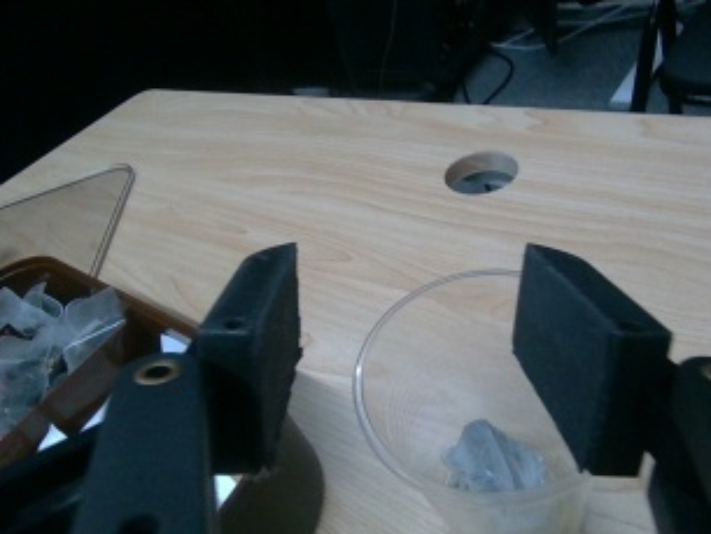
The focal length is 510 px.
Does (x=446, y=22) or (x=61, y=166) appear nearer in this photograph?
(x=61, y=166)

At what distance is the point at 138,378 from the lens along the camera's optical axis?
68 mm

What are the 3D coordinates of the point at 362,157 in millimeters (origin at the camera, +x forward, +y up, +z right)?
(405, 88, 6)

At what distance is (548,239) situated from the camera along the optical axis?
0.928 ft

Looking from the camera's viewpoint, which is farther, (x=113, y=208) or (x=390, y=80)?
(x=390, y=80)

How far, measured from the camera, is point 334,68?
5.177 feet

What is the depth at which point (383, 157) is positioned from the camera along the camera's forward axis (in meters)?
0.396

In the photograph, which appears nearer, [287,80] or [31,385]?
[31,385]

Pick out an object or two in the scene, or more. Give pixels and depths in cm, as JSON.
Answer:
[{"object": "tea bag", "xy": [495, 458], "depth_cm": 17.5}, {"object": "cup", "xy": [472, 378], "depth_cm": 17.3}]

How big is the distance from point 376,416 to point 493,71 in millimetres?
1760

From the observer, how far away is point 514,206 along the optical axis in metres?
0.310

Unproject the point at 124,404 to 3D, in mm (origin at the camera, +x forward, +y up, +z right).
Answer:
(62, -17, -28)

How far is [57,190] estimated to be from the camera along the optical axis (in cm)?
54.2

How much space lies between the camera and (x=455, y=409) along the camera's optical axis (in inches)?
6.97

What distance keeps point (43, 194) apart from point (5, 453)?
40.4cm

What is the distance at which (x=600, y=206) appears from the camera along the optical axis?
11.39 inches

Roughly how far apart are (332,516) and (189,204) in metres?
0.305

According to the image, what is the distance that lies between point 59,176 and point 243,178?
27.5cm
